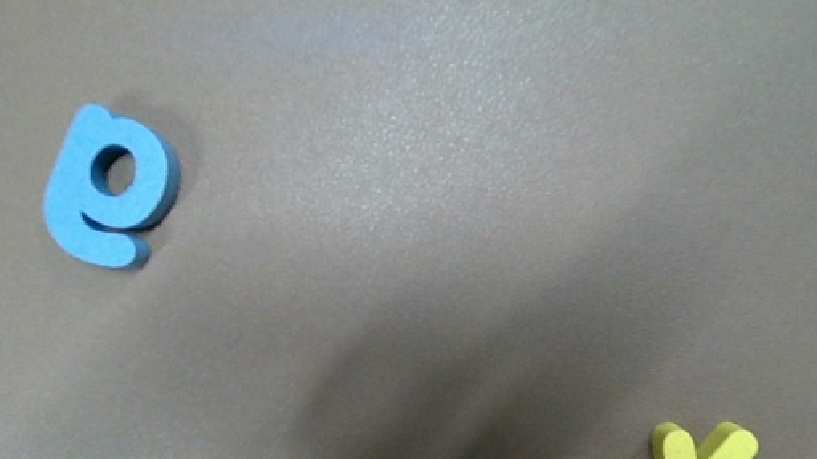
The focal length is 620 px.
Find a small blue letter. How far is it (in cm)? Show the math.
Pixel: (89, 219)
Endpoints: (82, 258), (138, 122)
Apparent span = sqrt((138 - 82)^2 + (258 - 122)^2) = 147 px
Physical span ≈ 3.2 cm
Depth = focal length * physical span / apparent span = 620 * 3.2 / 147 = 13.5 cm
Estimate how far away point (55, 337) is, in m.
0.143
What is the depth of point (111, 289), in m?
0.143
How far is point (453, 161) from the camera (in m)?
0.144
